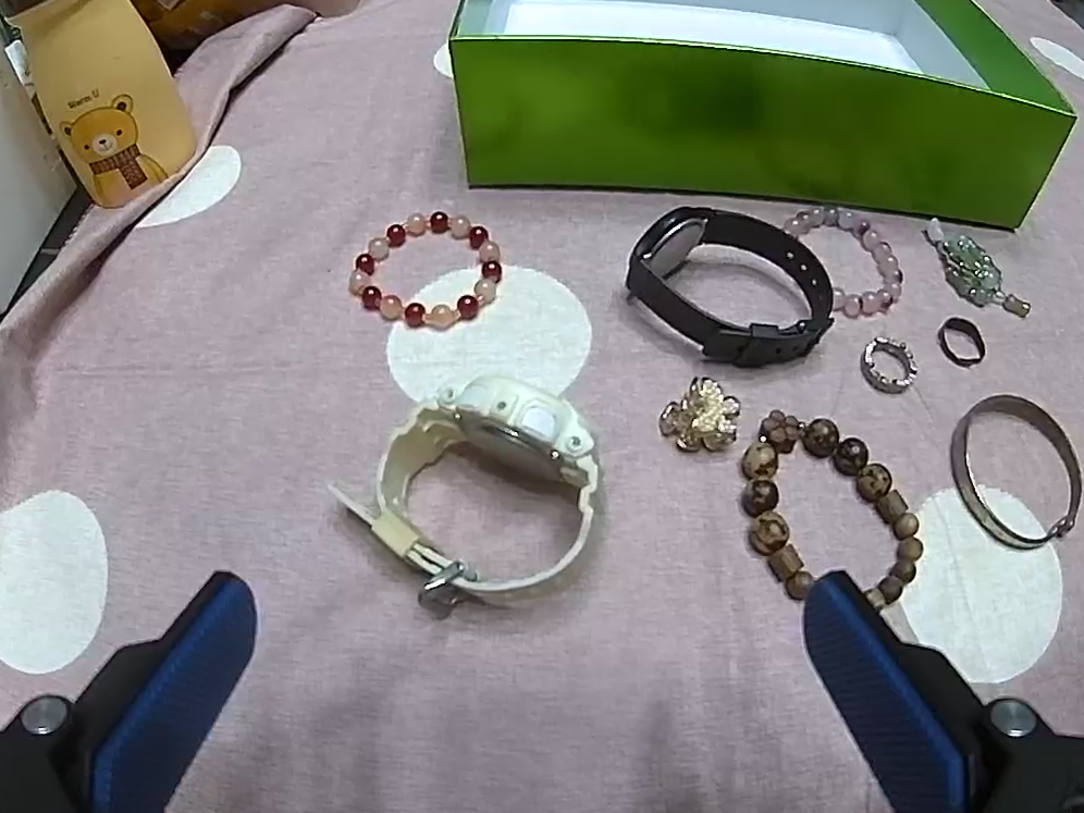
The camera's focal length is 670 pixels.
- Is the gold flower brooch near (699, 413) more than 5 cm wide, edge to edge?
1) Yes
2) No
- 2
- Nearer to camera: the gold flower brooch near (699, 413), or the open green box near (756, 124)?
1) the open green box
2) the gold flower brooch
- 2
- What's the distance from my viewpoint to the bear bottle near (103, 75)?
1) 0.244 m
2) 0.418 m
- 1
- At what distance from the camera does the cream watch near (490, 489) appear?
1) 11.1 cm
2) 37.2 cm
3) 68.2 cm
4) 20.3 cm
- 4
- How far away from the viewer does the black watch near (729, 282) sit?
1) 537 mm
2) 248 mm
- 2
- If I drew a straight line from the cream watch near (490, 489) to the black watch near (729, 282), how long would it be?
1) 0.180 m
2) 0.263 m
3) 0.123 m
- 3
